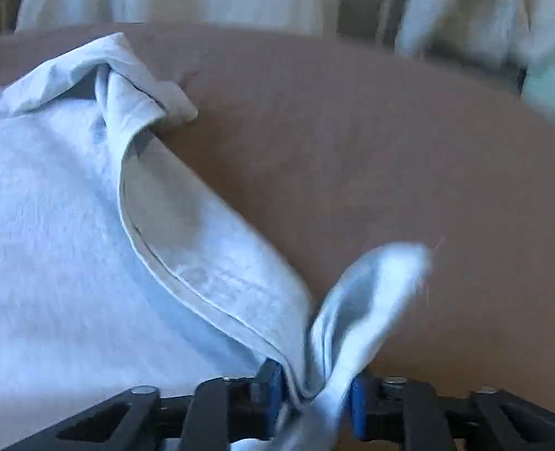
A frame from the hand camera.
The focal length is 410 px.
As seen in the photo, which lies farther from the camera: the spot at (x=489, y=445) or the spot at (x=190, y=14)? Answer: The spot at (x=190, y=14).
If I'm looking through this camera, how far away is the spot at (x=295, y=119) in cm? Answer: 36.0 cm.
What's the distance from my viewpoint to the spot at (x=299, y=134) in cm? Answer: 33.9 cm.
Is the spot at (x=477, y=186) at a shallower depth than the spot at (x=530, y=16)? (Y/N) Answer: Y.
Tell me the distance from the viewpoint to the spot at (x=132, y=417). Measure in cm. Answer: 7.3 cm.
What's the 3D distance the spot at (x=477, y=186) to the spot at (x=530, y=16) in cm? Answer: 81.3 cm.
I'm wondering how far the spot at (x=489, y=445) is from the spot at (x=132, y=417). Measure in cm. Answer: 7.1 cm.
